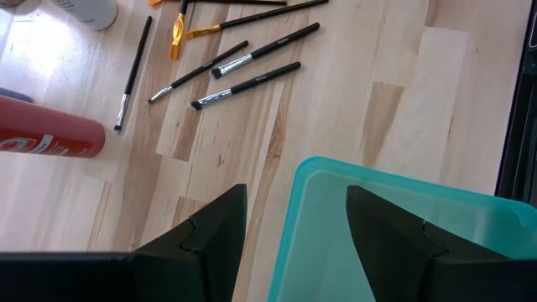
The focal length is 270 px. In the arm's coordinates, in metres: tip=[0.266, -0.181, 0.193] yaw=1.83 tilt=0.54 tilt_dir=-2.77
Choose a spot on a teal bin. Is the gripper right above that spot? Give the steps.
Teal bin: pixel (327, 231)
Going straight down, the gripper lands at: (292, 202)
Offset right in the picture ~ 0.036 m
Offset up in the picture ~ -0.029 m
Picture right, in the arm's axes = (cos(yaw), sin(yaw)) = (cos(1.83), sin(1.83)) = (-0.256, 0.967)
Picture up, in the arm's axes = (-sin(yaw), cos(yaw)) = (-0.967, -0.256)
Move = offset right * picture right + offset up * picture up = 0.036 * (-0.256, 0.967) + (-0.029) * (-0.967, -0.256) = (0.019, 0.042) m
New position = tip + move = (0.266, -0.181) + (0.019, 0.042) = (0.285, -0.139) m
Distance to move = sqrt(0.019**2 + 0.042**2) = 0.046 m
Lined up (within 0.02 m)? 0.046 >= 0.02, so no
